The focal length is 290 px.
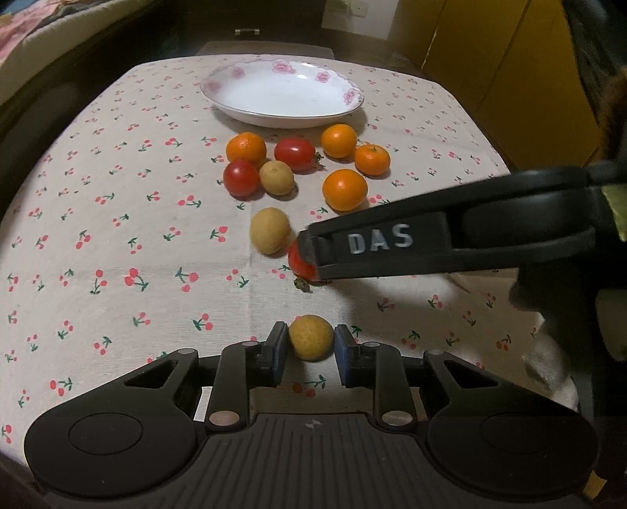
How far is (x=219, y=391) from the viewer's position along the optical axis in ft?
0.24

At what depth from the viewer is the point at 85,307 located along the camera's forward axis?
6.00 inches

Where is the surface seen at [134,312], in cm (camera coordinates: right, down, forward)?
(-11.2, 3.2, 16.0)

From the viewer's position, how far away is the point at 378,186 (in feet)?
0.85

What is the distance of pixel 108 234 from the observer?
0.18m

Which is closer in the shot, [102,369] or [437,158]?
[102,369]

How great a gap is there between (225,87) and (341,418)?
0.36 m

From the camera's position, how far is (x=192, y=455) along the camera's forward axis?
47mm

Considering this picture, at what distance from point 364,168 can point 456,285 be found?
13.2 cm

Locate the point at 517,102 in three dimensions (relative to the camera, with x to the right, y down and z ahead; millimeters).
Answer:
(589, -457, 583)

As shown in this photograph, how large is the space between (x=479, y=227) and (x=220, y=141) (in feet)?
0.85

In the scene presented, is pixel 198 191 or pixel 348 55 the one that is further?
pixel 348 55

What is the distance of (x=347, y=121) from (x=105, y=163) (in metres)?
0.27

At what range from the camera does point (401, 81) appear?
16.64 inches

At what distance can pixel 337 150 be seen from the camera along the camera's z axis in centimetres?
25.6

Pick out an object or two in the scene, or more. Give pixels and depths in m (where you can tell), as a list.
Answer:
- small yellow-brown fruit (311, 337): 0.143 m
- white flowered plate (282, 120): 0.241 m
- tomato (299, 264)

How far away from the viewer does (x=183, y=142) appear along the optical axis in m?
0.25

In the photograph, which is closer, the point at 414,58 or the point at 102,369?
the point at 102,369
